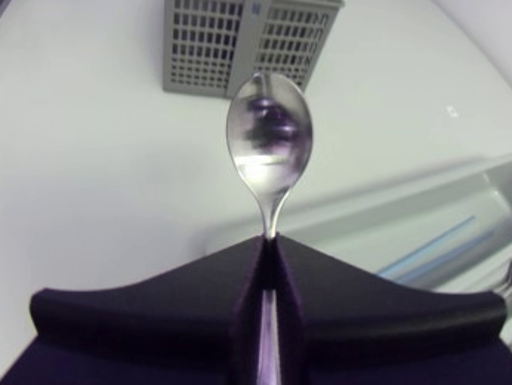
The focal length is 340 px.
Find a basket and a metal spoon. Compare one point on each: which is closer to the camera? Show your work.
Basket: pixel (243, 31), depth ≈ 24.7 cm
Metal spoon: pixel (259, 134), depth ≈ 10.8 cm
Comparison: 10.8 < 24.7
Closer: metal spoon
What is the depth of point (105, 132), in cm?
26.9
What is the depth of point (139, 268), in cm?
21.0
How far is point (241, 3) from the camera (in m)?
0.234
